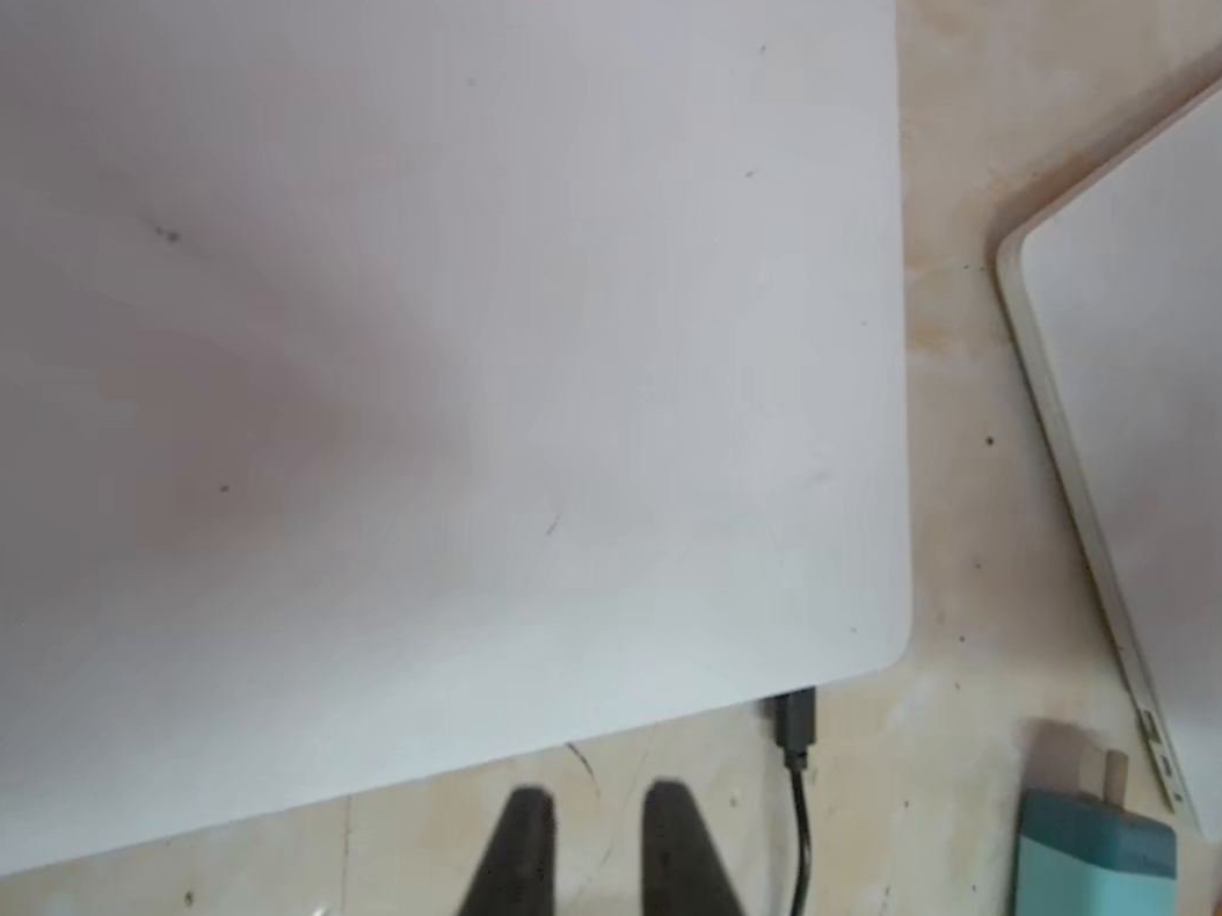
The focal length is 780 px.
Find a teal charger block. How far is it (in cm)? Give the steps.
Position in the image: (1095, 869)
Endpoints: (1016, 893), (1174, 903)
Size in the image = √((1174 - 1016)² + (903 - 893)²) = 158 px
Physical size ≈ 4.4 cm
Depth = focal length · physical size / size in the image = 780 · 4.4 / 158 = 21.7 cm
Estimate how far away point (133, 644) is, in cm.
12.1
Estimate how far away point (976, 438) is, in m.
0.236
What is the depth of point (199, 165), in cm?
12.8
